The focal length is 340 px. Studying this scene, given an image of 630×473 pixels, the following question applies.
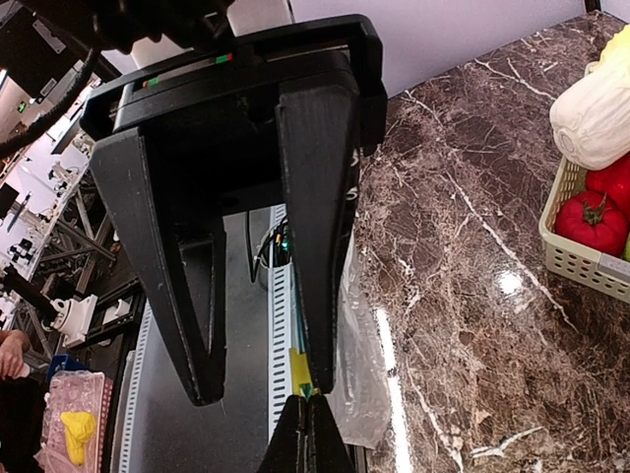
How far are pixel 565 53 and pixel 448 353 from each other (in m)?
0.559

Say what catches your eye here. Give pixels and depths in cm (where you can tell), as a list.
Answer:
- cabbage (596, 118)
- basket (581, 258): 23.0 cm

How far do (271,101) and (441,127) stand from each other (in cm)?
49.3

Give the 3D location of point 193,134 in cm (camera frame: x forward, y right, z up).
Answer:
(9.5, -3.4, 3.1)

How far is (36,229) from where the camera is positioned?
8.005 ft

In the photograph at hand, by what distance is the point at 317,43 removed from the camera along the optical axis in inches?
3.59

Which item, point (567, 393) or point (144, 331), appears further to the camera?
point (144, 331)

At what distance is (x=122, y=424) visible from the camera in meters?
0.536

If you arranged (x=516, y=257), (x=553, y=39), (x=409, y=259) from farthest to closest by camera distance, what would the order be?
1. (x=553, y=39)
2. (x=409, y=259)
3. (x=516, y=257)

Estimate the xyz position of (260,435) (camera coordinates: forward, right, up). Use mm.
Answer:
(378, -58, -252)

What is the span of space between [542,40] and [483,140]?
1.026ft

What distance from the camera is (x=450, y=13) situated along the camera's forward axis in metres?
0.514

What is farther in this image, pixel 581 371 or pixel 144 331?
pixel 144 331

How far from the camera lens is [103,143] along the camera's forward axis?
0.083 meters

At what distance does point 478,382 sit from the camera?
281 millimetres

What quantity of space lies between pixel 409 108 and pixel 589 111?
400 millimetres

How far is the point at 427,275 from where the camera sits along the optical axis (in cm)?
38.2

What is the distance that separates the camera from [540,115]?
396 millimetres
